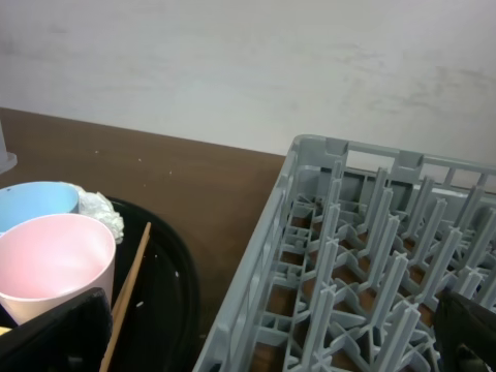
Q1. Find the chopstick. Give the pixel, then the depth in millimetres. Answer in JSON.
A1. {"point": [126, 289], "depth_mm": 297}

